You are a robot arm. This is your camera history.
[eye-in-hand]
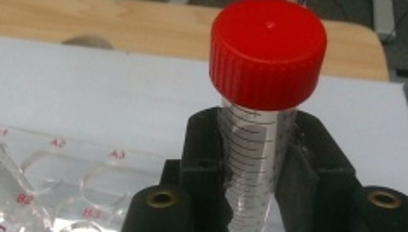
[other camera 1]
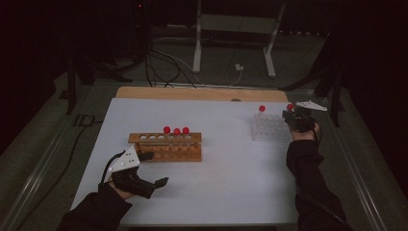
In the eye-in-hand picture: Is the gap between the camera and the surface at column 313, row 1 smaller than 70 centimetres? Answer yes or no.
no
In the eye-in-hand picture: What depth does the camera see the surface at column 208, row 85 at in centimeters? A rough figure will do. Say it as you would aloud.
twenty-six centimetres
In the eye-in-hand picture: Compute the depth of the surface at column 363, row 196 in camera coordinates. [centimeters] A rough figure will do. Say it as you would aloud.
seven centimetres
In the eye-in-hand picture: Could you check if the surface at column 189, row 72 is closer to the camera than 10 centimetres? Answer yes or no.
no
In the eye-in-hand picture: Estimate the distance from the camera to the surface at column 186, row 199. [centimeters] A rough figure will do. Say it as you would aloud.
seven centimetres
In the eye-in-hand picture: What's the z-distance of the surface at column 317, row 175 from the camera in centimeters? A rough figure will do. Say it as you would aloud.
seven centimetres
